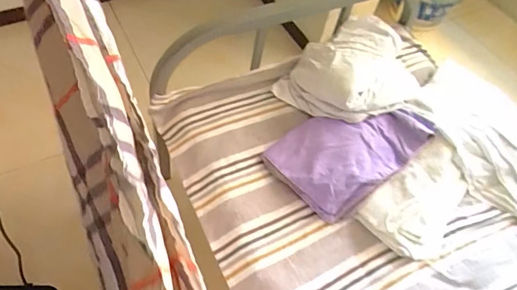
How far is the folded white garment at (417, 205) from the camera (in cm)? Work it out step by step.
Endpoints: (453, 148), (370, 232)
Actual size ≈ 27.4 cm
Apparent size = √((453 - 370)² + (232 - 148)²) = 118 px
Focal length ≈ 400 px
Depth = focal length × actual size / apparent size = 400 × 27.4 / 118 = 92.9 cm
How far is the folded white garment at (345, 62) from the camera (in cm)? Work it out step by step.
Endpoints: (280, 99), (395, 30)
Actual size ≈ 36.8 cm
Apparent size = √((395 - 280)² + (99 - 30)²) = 134 px
Depth = focal length × actual size / apparent size = 400 × 36.8 / 134 = 109.9 cm
